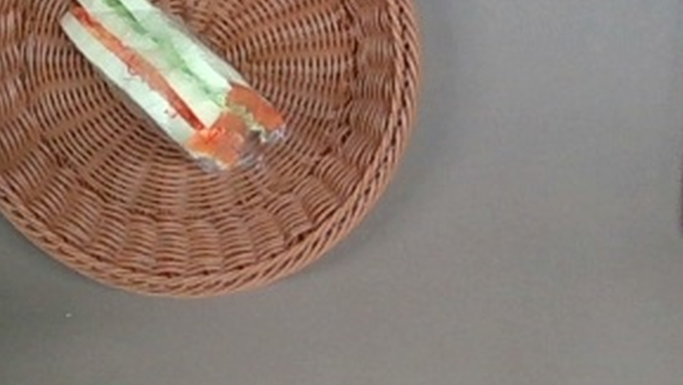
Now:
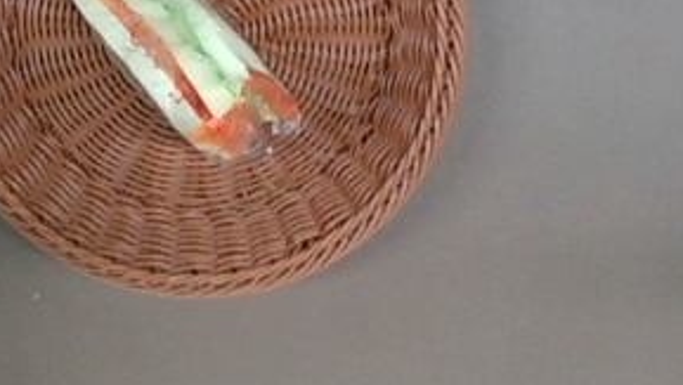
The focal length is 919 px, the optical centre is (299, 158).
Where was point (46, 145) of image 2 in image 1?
[63, 176]
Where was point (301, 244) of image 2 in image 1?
[297, 237]
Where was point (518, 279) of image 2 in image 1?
[499, 253]
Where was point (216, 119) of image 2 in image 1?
[207, 128]
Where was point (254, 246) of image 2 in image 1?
[256, 245]
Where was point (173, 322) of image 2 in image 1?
[193, 326]
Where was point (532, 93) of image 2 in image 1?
[489, 83]
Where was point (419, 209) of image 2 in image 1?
[401, 198]
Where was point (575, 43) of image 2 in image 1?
[521, 35]
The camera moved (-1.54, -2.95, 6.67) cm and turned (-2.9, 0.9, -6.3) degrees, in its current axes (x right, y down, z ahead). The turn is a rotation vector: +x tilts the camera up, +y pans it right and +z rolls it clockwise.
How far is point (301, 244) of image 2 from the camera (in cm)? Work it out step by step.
Match in image 1: (297, 237)
Lens distortion: small
Without the rotation = (297, 237) rotated by (2.9, -0.9, 6.3) degrees = (277, 189)
Disparity in y = 189 - 244 = -55 px
Pixels from centre = 189 - 158 = 31 px
Depth = (focal length * move down - pixels from centre * move ahead) / disparity = (919 * (-2.95) - 31 * 6.67) / (-55) = (-2711.05 - 206.77) / (-55) = -2917.82 / (-55) = 53.1 cm
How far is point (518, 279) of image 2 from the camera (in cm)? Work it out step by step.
Match in image 1: (499, 253)
Lens distortion: small
Without the rotation = (499, 253) rotated by (2.9, -0.9, 6.3) degrees = (474, 226)
Disparity in y = 226 - 279 = -53 px
Pixels from centre = 226 - 158 = 68 px
Depth = (focal length * move down - pixels from centre * move ahead) / disparity = (919 * (-2.95) - 68 * 6.67) / (-53) = (-2711.05 - 453.56) / (-53) = -3164.61 / (-53) = 59.7 cm
